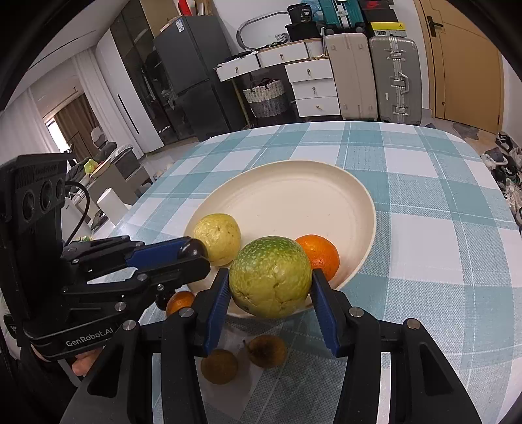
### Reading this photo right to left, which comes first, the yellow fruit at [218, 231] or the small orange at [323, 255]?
the small orange

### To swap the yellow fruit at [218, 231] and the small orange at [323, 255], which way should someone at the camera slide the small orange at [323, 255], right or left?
left

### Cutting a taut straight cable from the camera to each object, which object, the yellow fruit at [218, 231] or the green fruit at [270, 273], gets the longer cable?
the yellow fruit

